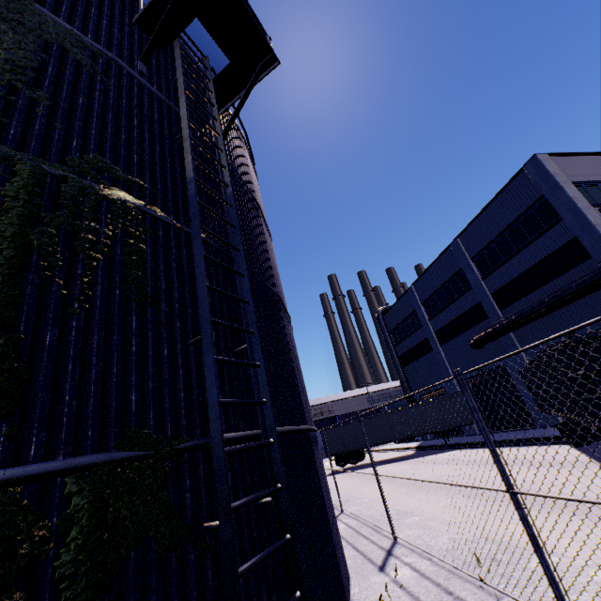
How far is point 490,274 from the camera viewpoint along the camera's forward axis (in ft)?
75.0

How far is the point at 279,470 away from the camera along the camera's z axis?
373 cm

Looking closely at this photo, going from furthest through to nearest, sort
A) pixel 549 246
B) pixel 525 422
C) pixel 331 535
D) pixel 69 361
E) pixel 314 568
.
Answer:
pixel 525 422, pixel 549 246, pixel 331 535, pixel 314 568, pixel 69 361

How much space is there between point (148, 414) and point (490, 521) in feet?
29.6

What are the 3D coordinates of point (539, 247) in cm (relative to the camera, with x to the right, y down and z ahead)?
(1520, -337, 1911)

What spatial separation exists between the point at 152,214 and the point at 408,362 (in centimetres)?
3530

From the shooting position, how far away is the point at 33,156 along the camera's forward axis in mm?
3342

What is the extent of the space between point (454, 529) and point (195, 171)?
10.4 metres

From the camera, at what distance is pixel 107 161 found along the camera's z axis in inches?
157

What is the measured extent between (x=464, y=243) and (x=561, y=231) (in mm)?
7373

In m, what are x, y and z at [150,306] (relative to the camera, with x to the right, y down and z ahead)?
(-1.78, 0.07, 3.56)

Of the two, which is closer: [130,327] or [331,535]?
[130,327]

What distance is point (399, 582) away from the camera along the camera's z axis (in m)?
5.62

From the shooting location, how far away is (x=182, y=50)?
6652 millimetres

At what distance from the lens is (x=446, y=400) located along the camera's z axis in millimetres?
24188

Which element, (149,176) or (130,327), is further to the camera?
(149,176)

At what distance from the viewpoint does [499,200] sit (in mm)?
21375

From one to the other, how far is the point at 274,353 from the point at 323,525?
306cm

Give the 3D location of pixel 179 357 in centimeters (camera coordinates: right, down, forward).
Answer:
(-146, 69, 364)

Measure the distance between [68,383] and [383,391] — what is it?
201 ft

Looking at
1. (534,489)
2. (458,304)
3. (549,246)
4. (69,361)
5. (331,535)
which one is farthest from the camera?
(458,304)

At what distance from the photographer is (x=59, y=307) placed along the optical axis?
112 inches
